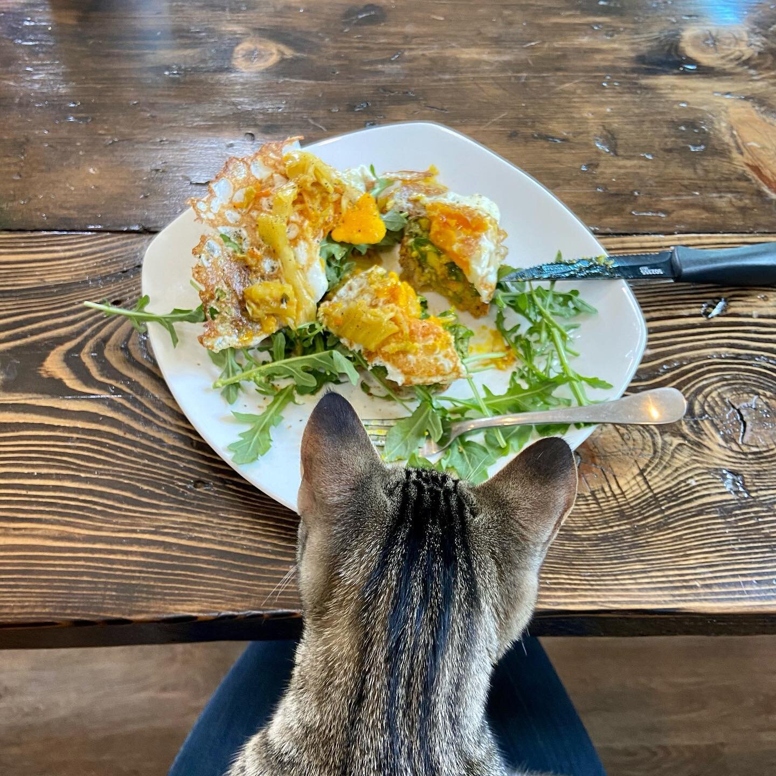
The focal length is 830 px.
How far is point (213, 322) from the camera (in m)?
0.424
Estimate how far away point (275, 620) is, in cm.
41.3
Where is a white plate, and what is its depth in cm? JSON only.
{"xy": [457, 172], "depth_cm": 47.7}
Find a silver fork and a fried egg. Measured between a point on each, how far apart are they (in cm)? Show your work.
Silver fork: at (590, 414), depth ≈ 42.4 cm
Fried egg: at (274, 241), depth ≈ 43.2 cm
Offset in the image plane ≈ 18.6 cm
Depth offset = 43.2 − 42.4 = 0.8 cm
Straight-line distance = √(offset in the image plane² + depth offset²) = √(18.6² + 0.8²) = 18.6 cm
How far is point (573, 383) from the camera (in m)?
0.437
